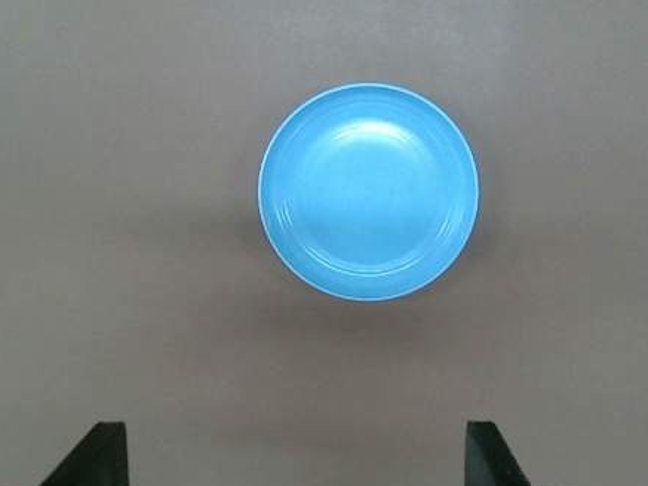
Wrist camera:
* **measured depth of the surface at (88, 427) (centimeters):** 61.0
* **depth to the surface at (349, 92) (centimeters):** 50.0
* **the blue plate near (369, 190) observed depth (centimeters):** 53.1
* **point-to-point distance the surface at (598, 230)–the surface at (647, 77) (centimeters):** 14.3
